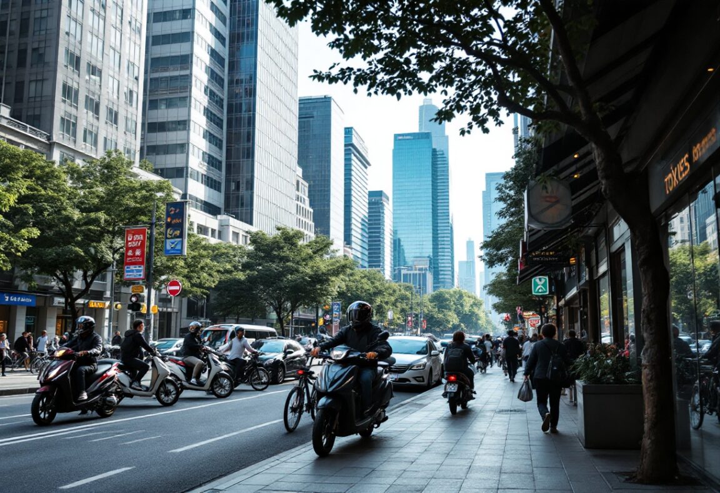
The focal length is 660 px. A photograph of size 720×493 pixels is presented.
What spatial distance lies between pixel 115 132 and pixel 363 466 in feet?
178

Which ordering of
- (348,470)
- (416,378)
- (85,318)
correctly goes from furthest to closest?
(416,378) → (85,318) → (348,470)

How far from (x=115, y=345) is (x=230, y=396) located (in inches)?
534

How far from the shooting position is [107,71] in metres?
55.6

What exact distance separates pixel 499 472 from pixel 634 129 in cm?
586

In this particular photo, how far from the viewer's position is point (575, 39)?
6.91m

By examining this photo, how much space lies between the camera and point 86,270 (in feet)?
105

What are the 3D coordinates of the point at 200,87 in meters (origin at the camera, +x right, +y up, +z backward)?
(-18.80, 18.73, -77.50)

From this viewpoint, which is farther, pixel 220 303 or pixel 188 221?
pixel 220 303

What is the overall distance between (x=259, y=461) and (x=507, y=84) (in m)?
5.61

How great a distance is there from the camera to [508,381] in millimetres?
24234

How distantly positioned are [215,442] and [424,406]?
20.1 feet

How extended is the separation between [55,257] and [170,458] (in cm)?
2391

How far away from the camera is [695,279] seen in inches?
268

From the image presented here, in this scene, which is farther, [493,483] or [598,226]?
[598,226]

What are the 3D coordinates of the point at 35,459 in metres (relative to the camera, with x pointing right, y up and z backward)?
(-3.86, -2.53, -7.80)

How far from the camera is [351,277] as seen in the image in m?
79.6

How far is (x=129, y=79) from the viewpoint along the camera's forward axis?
58688mm

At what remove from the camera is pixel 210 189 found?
7819 cm

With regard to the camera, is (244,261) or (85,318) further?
(244,261)

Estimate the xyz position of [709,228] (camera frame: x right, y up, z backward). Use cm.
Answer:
(340, 17, -639)

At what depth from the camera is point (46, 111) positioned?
48.7 meters

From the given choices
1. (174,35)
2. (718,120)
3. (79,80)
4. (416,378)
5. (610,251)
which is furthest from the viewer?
(174,35)
